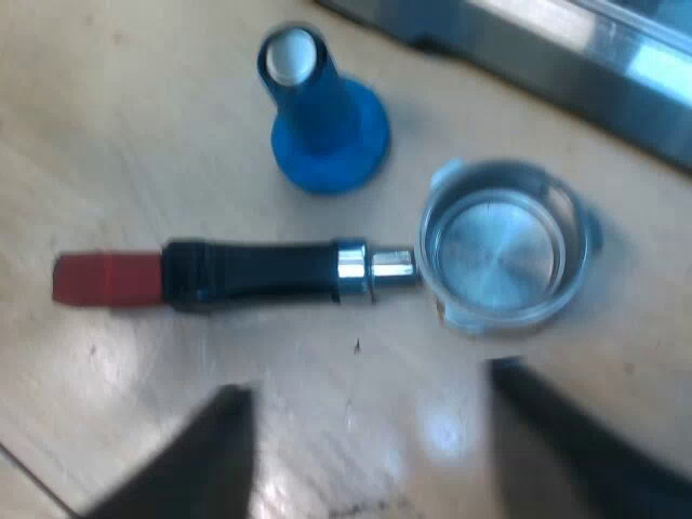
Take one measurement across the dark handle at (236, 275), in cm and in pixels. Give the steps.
Physical size ≈ 6.8 cm
Opposite edges: (163, 275), (337, 275)
Size in the image = 337 - 163 = 174 px
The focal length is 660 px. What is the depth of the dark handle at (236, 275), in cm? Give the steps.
Depth = focal length · physical size / size in the image = 660 · 6.8 / 174 = 25.8 cm
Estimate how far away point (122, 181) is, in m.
0.303
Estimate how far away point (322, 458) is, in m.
0.261
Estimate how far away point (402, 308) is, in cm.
26.7
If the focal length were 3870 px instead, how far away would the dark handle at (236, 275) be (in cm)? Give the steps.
Depth = focal length · physical size / size in the image = 3870 · 6.8 / 174 = 151.2 cm
